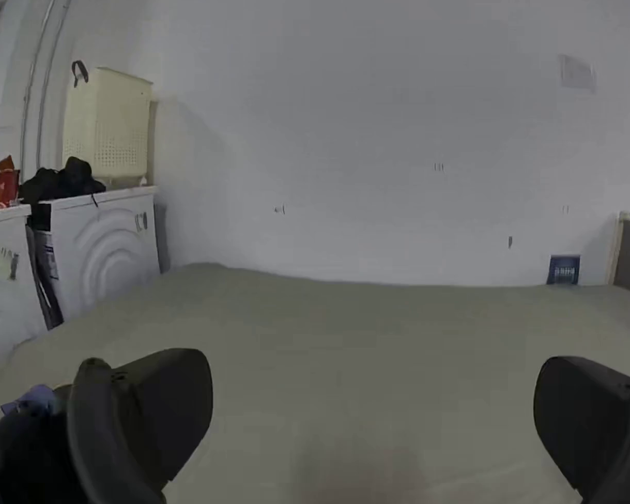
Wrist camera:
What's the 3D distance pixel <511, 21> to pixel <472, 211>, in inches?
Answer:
approx. 35.3 in
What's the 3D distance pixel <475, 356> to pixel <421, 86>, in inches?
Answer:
approx. 38.8 in
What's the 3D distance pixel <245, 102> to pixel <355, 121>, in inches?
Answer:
approx. 19.6 in
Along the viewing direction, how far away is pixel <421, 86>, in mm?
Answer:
approx. 970 mm
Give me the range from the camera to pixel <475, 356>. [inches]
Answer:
approx. 23.8 in
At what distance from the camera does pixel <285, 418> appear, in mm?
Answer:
approx. 472 mm
